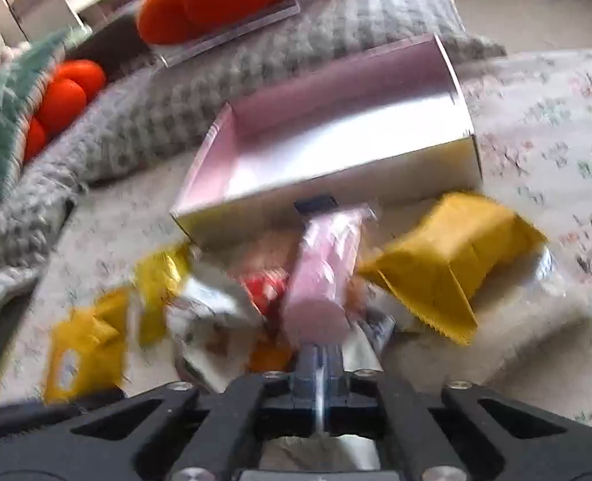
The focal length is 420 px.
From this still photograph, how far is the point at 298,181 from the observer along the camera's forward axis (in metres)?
0.304

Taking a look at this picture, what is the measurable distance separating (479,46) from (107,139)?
20.02 inches

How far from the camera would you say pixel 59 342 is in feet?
0.743

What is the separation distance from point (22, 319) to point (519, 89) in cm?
60.9

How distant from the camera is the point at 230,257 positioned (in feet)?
1.163

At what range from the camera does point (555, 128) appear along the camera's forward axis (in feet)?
0.976

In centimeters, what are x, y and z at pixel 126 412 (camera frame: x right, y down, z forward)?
(-3.6, 3.5, 7.8)

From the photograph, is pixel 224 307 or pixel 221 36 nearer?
pixel 224 307

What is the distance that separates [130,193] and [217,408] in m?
0.502

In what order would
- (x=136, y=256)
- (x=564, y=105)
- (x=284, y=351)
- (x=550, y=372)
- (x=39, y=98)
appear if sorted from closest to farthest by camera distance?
(x=550, y=372) → (x=284, y=351) → (x=564, y=105) → (x=136, y=256) → (x=39, y=98)

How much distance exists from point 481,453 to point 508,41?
4.543 ft

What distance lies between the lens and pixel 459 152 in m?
0.266

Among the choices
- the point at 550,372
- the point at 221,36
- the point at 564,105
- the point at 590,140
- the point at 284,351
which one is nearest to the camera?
the point at 550,372

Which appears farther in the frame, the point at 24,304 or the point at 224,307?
the point at 24,304

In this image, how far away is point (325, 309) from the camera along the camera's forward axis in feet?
0.702

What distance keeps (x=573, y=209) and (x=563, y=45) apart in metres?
1.113

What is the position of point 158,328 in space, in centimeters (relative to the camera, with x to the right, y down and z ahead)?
(-10.9, 6.9, 31.8)

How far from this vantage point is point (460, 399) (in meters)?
0.079

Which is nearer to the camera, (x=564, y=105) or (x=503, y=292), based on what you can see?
(x=503, y=292)

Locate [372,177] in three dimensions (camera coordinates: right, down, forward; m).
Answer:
(0.053, -0.044, 0.292)

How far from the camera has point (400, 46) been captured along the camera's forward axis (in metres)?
0.397

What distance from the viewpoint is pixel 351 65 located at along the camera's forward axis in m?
0.424

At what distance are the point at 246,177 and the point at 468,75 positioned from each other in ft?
0.855
